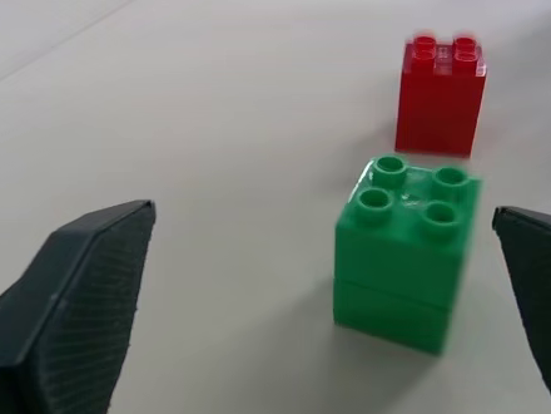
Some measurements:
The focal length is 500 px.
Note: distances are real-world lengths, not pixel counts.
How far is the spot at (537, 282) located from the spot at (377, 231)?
4.3 cm
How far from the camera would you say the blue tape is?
not found
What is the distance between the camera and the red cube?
19.5 cm
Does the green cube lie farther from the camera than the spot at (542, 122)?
no
